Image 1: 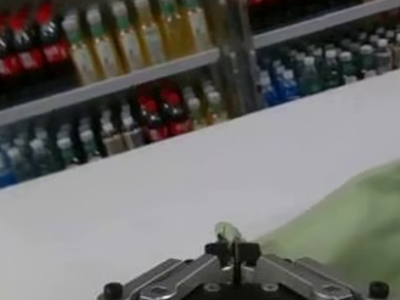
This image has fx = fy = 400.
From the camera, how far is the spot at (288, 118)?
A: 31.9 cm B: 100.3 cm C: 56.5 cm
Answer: C: 56.5 cm
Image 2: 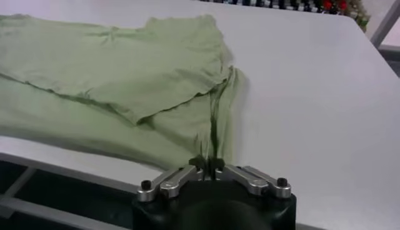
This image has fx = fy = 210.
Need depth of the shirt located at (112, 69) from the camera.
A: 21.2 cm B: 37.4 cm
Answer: B: 37.4 cm
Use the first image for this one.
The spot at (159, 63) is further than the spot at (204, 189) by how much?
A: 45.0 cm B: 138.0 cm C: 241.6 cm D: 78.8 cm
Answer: D: 78.8 cm
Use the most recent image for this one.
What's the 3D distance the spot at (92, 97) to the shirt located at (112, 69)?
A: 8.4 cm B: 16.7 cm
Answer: A: 8.4 cm
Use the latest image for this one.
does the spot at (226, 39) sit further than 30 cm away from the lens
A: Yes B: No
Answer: A: Yes
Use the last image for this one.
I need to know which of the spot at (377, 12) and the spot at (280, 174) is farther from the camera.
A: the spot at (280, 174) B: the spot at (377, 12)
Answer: B: the spot at (377, 12)
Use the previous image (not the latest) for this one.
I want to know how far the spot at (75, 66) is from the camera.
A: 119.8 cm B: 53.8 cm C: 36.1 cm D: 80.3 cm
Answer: A: 119.8 cm
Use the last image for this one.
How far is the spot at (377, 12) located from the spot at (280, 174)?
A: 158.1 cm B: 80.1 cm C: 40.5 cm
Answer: A: 158.1 cm
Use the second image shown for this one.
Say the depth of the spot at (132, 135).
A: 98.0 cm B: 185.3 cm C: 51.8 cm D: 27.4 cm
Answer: D: 27.4 cm
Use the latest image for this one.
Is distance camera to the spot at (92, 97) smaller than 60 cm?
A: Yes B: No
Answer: A: Yes
